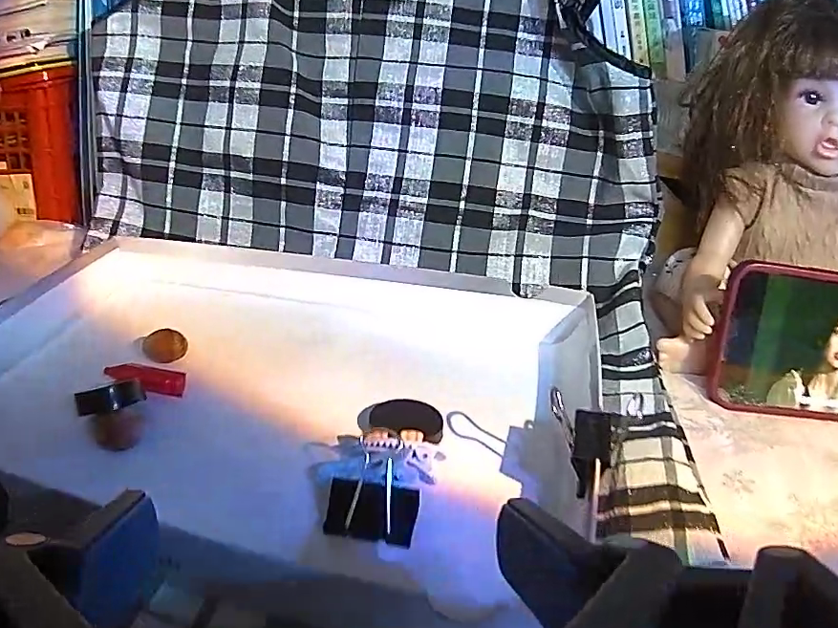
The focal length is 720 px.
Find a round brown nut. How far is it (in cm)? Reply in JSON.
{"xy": [163, 347], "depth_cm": 36.2}
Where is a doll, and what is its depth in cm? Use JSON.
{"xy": [801, 165], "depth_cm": 34.0}
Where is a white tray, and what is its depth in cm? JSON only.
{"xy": [296, 342], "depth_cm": 38.3}
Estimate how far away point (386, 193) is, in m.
0.455
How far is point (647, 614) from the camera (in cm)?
7.1
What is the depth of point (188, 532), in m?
0.215
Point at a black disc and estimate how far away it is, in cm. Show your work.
Pixel: (397, 416)
Edge pixels: (368, 410), (444, 425)
Apparent size = sqrt((444 - 368)**2 + (425 - 410)**2) = 77 px
True size ~ 3.5 cm
Distance = focal length * true size / apparent size = 720 * 3.5 / 77 = 32.7 cm
